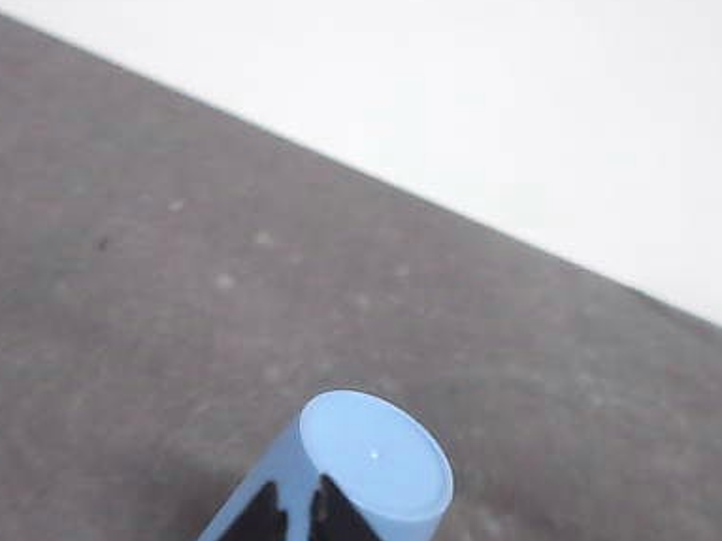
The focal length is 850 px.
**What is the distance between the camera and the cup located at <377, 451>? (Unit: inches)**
11.4

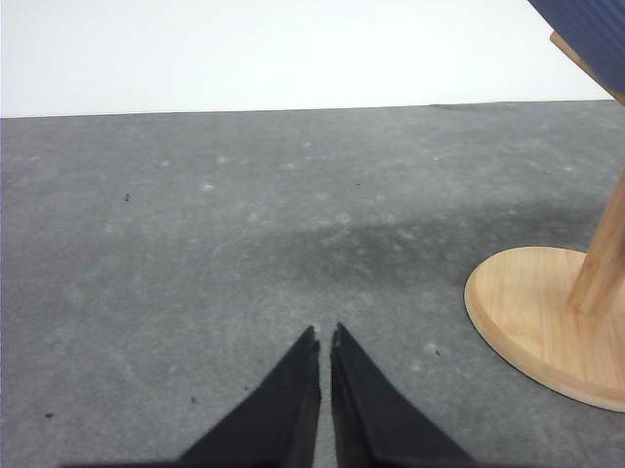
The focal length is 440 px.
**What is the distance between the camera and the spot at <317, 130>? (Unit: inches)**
25.2

